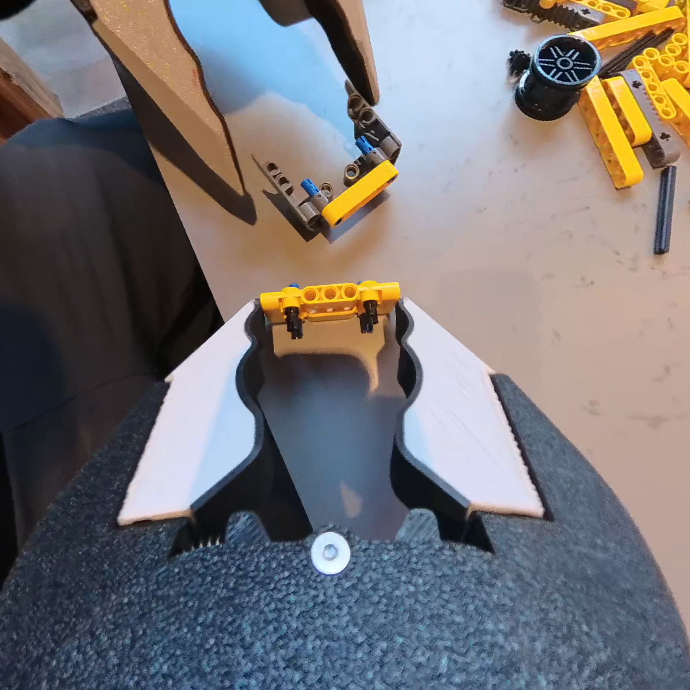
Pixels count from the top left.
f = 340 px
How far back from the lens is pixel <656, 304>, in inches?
The camera is 6 inches from pixel <656, 304>.

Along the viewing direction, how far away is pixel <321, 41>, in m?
About 0.19 metres from the camera.

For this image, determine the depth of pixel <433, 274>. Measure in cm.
Pixel <433, 274> sits about 16 centimetres away.

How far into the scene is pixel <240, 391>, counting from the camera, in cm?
Depth: 9 centimetres.

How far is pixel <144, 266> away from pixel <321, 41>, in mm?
They're about 220 millimetres apart.

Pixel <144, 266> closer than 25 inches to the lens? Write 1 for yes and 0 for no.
1

